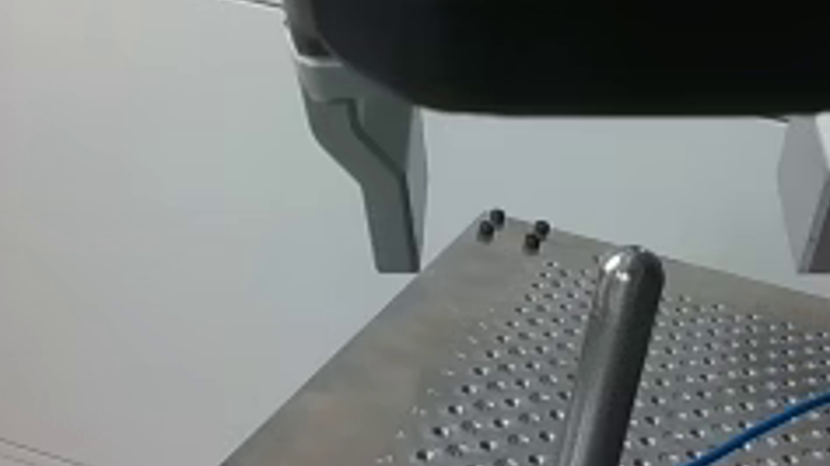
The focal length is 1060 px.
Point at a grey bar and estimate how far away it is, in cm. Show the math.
Location: (628, 296)
Endpoints: (570, 409), (625, 423)
Size in the image = √((625 − 570)² + (423 − 409)²) = 57 px
True size ≈ 1.0 cm
Depth = focal length × true size ÷ size in the image = 1060 × 1.0 ÷ 57 = 18.6 cm
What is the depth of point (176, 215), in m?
1.30
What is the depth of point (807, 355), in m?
0.57
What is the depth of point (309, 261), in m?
1.28
